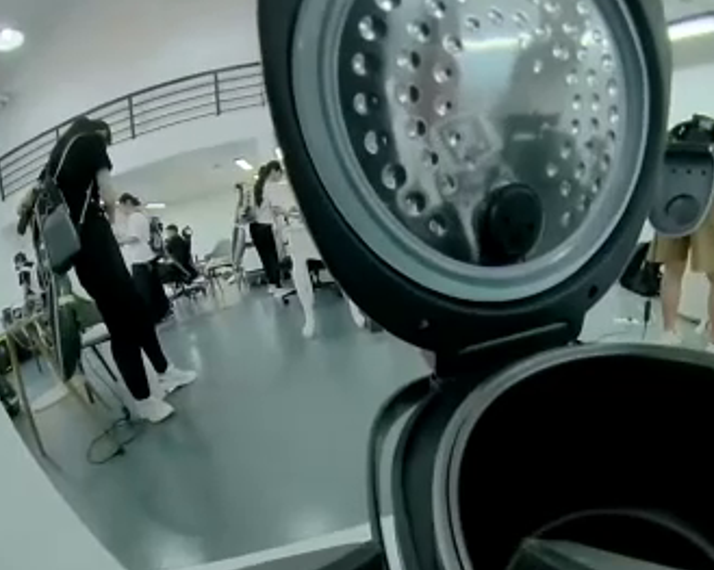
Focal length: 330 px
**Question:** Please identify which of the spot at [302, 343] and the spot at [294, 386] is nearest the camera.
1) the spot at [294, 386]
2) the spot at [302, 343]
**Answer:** 1) the spot at [294, 386]

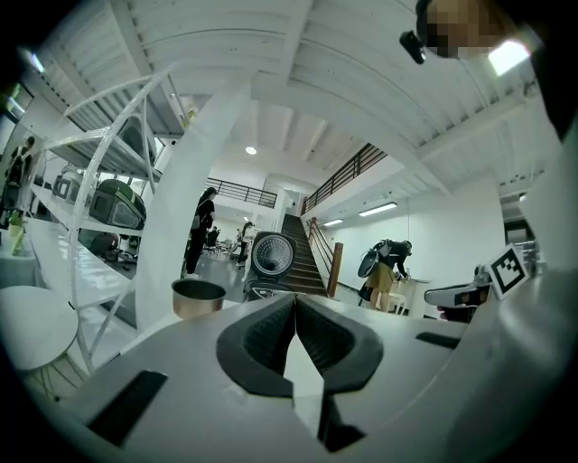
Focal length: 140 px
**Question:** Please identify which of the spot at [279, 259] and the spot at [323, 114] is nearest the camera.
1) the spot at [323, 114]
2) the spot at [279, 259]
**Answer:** 2) the spot at [279, 259]

